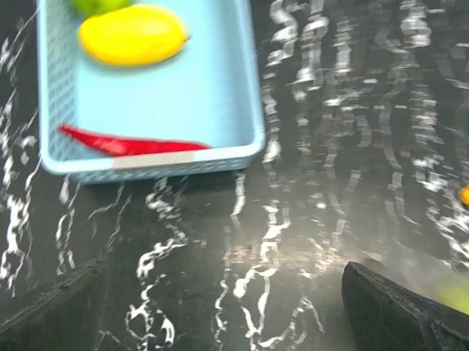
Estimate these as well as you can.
How much reach is still needed along the approach axis to get level with the blue basket near (238, 92), in mm? A rough figure will do.

In the gripper's forward direction, the gap from the tips to the blue basket near (238, 92) measures 325 millimetres.

If I wanted my jaws lined up with the blue basket near (238, 92), how far would I slide sideways, in mm? A rough figure will do.

The lateral move that lines the hand up with the blue basket near (238, 92) is 12 millimetres right.

Estimate the left/right move needed to align the gripper with the yellow oval fruit near (132, 35). In mm, please. A rough figure will do.

The lateral move that lines the hand up with the yellow oval fruit near (132, 35) is 105 millimetres left.

How close are the fingertips to the red chili near (128, 145), distance-wise, in mm? A rough figure will do.

The red chili near (128, 145) is located 316 millimetres from the end effector's fingertips.

distance camera the yellow oval fruit near (132, 35)
In mm, please. A rough figure will do.

The yellow oval fruit near (132, 35) sits 437 millimetres from the camera.

